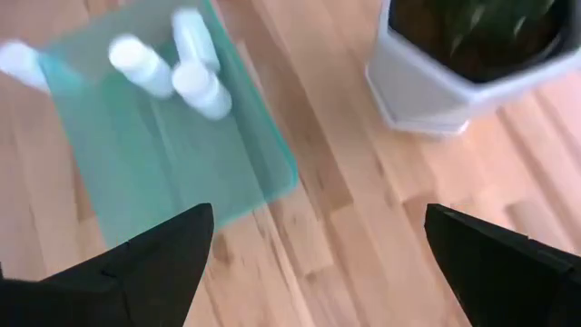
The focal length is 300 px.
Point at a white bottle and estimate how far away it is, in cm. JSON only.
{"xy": [133, 58], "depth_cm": 29.0}
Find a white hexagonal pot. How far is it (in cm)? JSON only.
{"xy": [428, 99], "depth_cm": 21.7}
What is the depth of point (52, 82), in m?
0.33
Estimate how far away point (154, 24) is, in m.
0.34
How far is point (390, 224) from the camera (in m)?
0.31
